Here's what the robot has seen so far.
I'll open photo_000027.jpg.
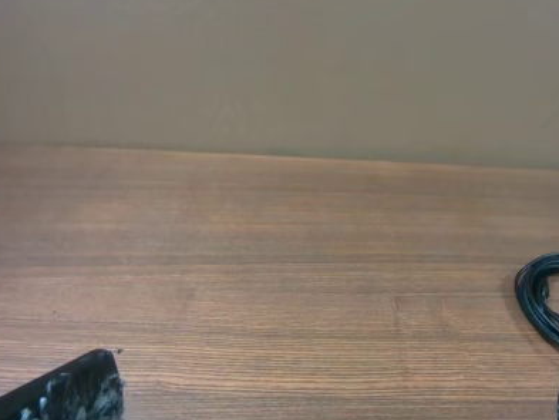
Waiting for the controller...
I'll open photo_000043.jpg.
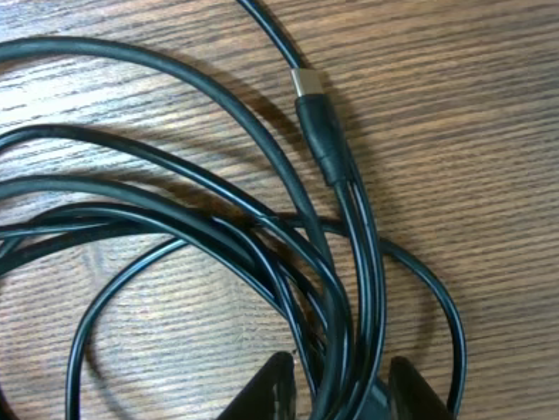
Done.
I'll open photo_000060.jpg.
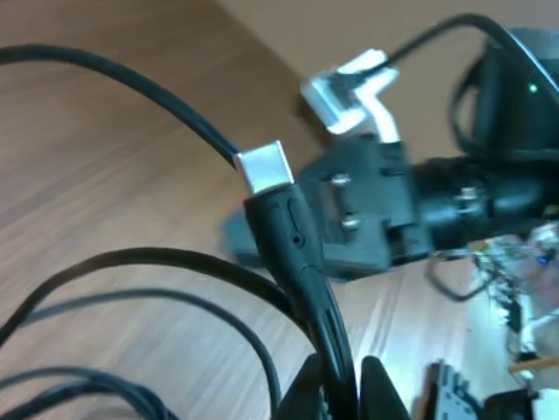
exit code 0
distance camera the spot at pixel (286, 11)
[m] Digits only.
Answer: 0.857
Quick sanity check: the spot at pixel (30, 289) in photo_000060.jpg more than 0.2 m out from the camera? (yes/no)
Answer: yes
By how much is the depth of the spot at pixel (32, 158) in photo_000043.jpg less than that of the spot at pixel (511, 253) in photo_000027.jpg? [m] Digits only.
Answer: 0.295
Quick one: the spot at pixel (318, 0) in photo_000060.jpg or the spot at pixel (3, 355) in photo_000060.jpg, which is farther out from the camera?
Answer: spot at pixel (318, 0) in photo_000060.jpg
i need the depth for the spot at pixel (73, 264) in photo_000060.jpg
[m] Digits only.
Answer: 0.462
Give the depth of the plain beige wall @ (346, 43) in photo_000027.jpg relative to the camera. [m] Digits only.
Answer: 0.559
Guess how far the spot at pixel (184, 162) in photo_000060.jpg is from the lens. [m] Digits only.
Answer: 0.610
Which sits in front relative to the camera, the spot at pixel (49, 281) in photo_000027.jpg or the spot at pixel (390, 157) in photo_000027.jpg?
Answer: spot at pixel (49, 281) in photo_000027.jpg
